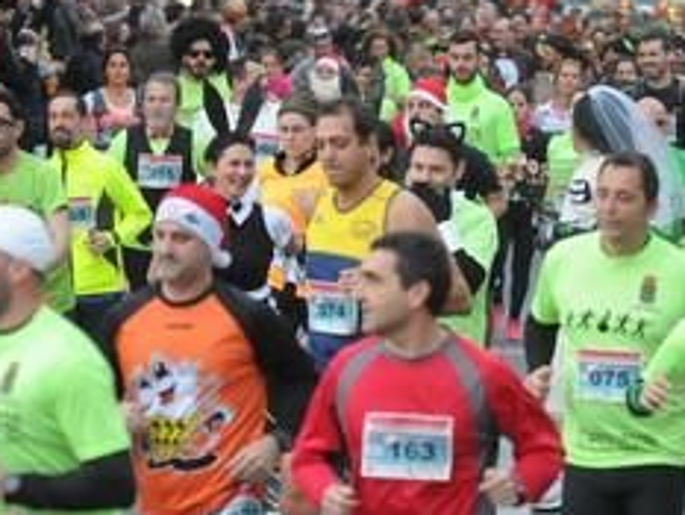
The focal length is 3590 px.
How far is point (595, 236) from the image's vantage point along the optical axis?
10391 millimetres

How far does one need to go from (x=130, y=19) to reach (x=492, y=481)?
973 inches

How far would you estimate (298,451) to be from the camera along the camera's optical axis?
8500 millimetres

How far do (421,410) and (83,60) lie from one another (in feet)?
60.1

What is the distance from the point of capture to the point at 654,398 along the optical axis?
9464 mm

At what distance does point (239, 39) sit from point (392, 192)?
1911cm

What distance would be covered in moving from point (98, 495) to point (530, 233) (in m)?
13.2

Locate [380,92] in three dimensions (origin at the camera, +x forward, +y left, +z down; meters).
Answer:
(23.74, -0.25, -1.09)

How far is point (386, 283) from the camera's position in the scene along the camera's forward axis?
825cm

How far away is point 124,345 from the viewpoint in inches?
355

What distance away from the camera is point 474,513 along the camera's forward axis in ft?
27.6

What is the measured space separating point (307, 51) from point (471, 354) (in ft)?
57.0

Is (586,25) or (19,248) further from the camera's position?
(586,25)

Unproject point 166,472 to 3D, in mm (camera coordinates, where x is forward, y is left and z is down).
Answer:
(9030, 440, 537)

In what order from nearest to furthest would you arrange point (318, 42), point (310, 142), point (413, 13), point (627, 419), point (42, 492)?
1. point (42, 492)
2. point (627, 419)
3. point (310, 142)
4. point (318, 42)
5. point (413, 13)

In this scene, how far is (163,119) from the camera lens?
16.8 meters

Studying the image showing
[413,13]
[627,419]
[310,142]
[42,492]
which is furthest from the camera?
[413,13]

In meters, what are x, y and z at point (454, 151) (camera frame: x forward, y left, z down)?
(13.14, -0.41, -0.39)

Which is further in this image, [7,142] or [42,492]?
[7,142]

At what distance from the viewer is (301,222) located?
12.7 metres

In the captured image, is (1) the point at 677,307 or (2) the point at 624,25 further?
(2) the point at 624,25

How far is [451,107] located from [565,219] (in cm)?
468

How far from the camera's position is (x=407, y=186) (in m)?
12.8
